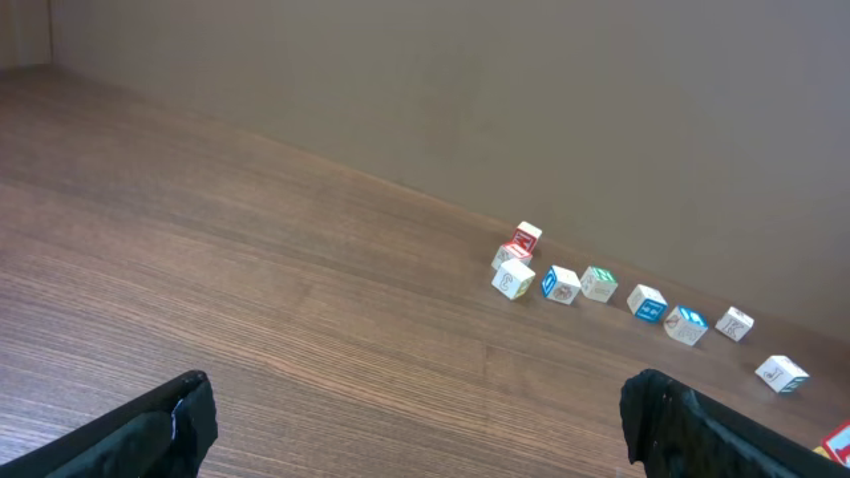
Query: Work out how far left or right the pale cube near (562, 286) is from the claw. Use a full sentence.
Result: The lateral move that lines the hand up with the pale cube near (562, 286) is 151 mm to the right.
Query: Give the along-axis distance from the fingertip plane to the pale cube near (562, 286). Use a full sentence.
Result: Only counting the approach direction, the pale cube near (562, 286) is forward of the fingertip plane by 338 mm.
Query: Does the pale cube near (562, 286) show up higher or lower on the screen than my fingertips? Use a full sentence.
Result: The pale cube near (562, 286) is higher in the picture.
